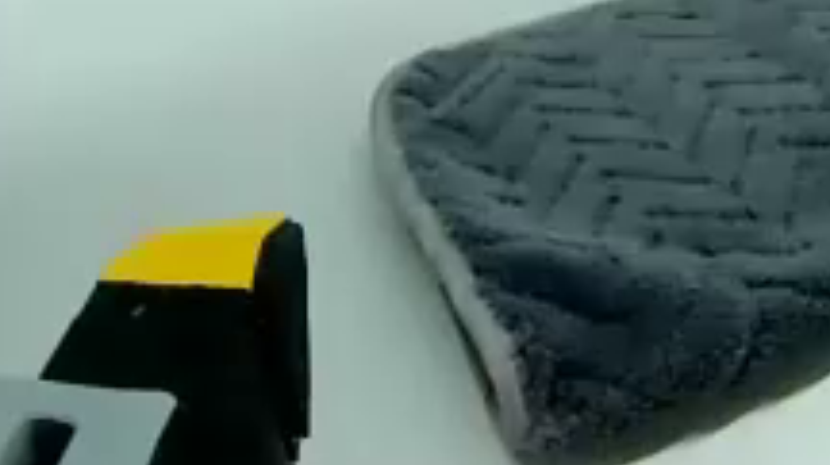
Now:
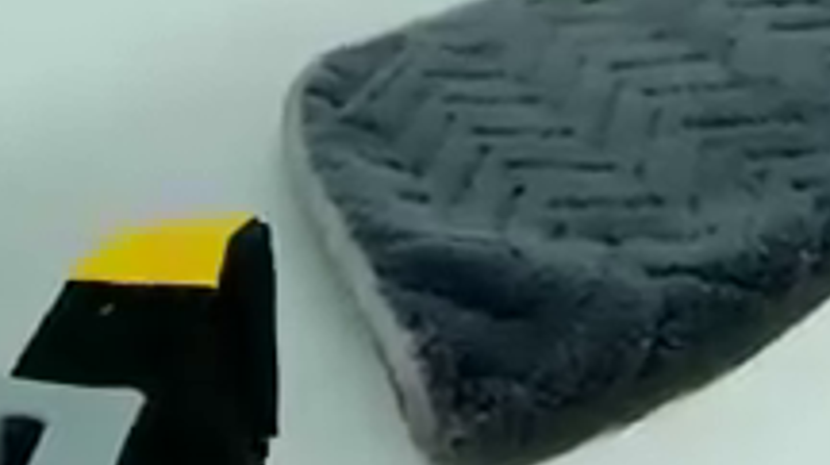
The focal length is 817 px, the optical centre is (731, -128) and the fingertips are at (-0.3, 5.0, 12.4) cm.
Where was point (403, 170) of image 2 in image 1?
[495, 174]
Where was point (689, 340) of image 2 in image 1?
[782, 351]
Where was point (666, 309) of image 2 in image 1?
[761, 320]
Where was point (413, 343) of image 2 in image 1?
[511, 343]
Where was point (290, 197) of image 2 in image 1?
[378, 196]
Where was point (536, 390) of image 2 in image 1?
[629, 393]
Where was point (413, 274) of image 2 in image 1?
[511, 276]
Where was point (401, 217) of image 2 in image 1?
[499, 219]
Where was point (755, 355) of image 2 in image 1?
out of view
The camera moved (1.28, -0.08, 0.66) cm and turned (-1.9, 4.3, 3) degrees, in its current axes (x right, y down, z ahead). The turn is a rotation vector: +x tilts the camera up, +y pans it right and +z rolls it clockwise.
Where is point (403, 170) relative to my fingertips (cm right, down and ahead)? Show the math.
Same point in image 1: (495, 174)
Lens distortion: too large to triangulate
Depth by eye: about 19.6 cm
Right of the camera: about -8.8 cm
Down from the camera: about 8.0 cm
From the fingertips = (right, down, depth) - fingertips = (-8.8, 8.0, 19.6) - (-0.3, 5.0, 12.4) = (-8.5, 3.0, 7.2) cm
Between the fingers? no
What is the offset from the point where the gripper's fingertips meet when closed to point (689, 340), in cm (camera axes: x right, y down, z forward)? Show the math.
Same point in image 1: (782, 351)
Lens distortion: too large to triangulate
Depth by eye: about 14.6 cm
Right of the camera: about -0.8 cm
Down from the camera: about 9.5 cm
From the fingertips = (right, down, depth) - fingertips = (-0.8, 9.5, 14.6) - (-0.3, 5.0, 12.4) = (-0.5, 4.5, 2.2) cm
Between the fingers? no
